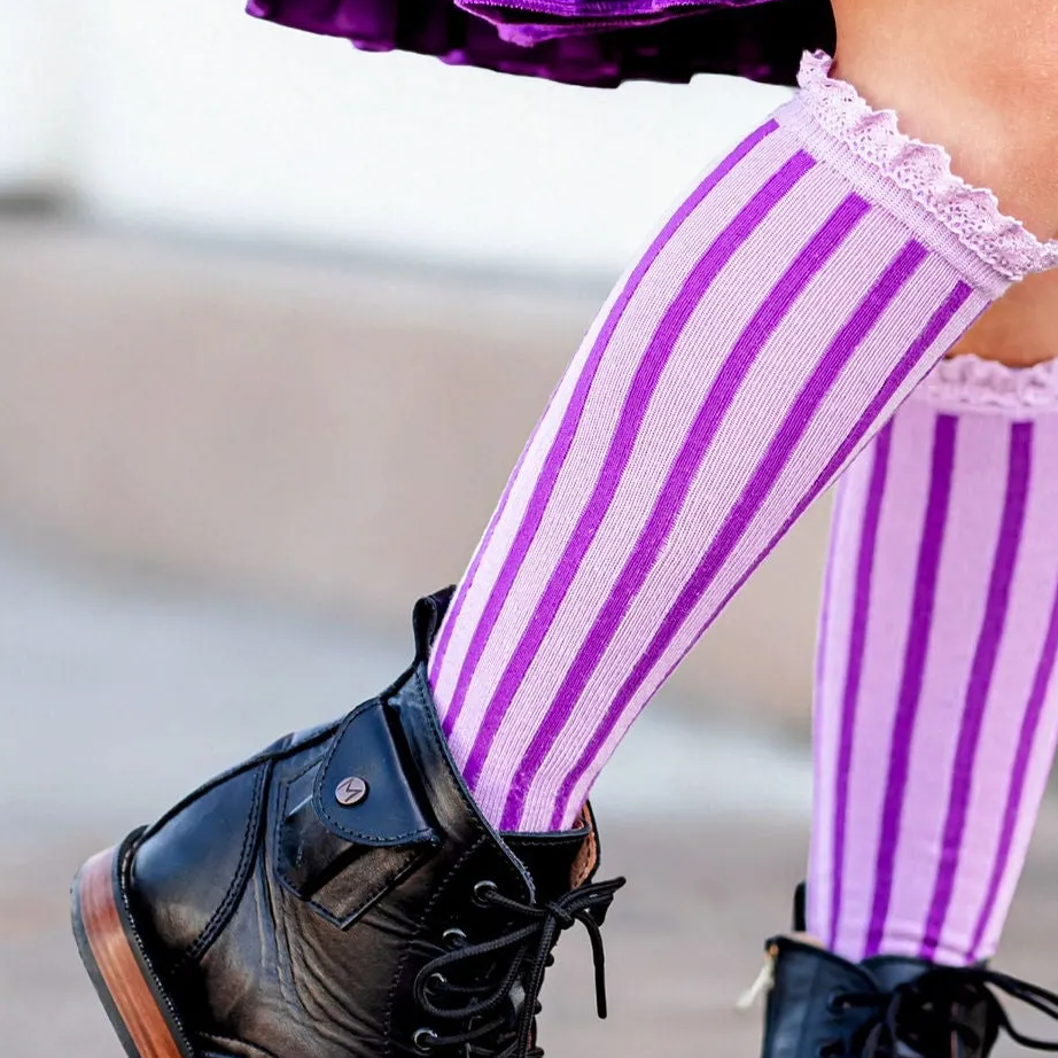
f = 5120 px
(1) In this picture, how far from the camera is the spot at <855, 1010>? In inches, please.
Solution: 60.5 inches
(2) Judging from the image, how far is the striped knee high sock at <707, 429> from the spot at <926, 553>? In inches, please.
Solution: 7.2 inches
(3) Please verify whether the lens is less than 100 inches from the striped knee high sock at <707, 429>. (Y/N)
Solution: Y
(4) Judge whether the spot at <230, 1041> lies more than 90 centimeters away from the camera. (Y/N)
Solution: Y
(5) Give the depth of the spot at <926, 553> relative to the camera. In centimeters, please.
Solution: 155.5 centimeters
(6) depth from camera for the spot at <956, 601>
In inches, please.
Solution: 61.1 inches
